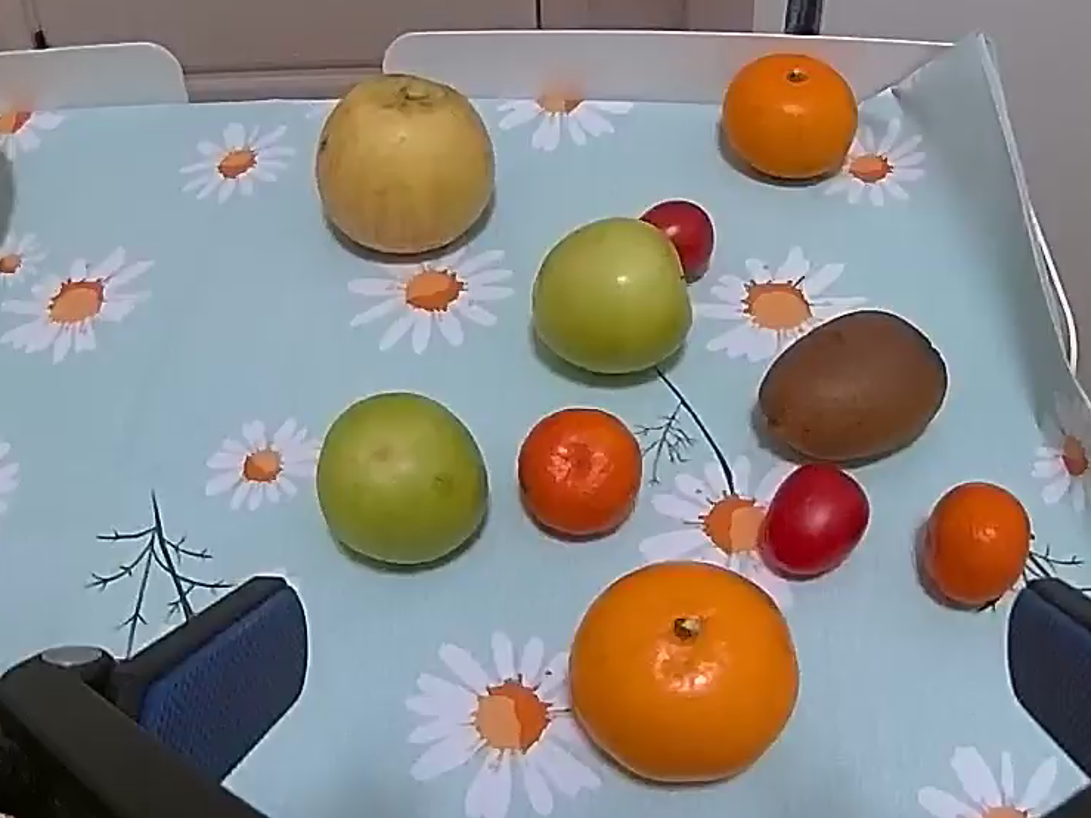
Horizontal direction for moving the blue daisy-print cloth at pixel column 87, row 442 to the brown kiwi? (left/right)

right

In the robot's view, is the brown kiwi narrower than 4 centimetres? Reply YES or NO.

NO

